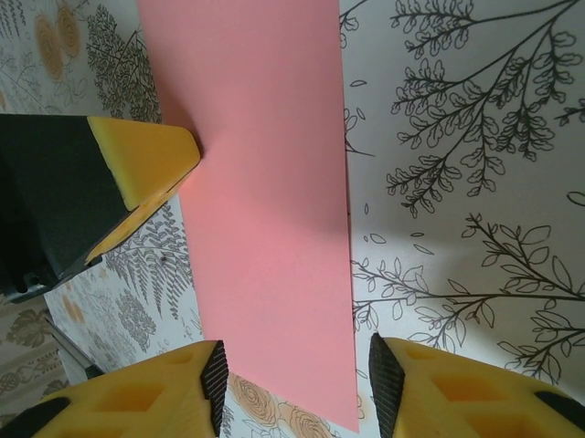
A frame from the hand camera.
Which is more close to camera, the point at (551, 70) or the point at (120, 47)?
=> Comparing the point at (551, 70) and the point at (120, 47), the smaller distance from the camera belongs to the point at (551, 70).
If you stretched a string from the point at (197, 307) straight to the point at (513, 362), how long would it be?
=> The segment joining the point at (197, 307) and the point at (513, 362) has a length of 158 mm.
Tell me the distance from the camera to the point at (401, 81).
=> From the viewpoint of this photo, the point at (401, 81) is 89 mm away.
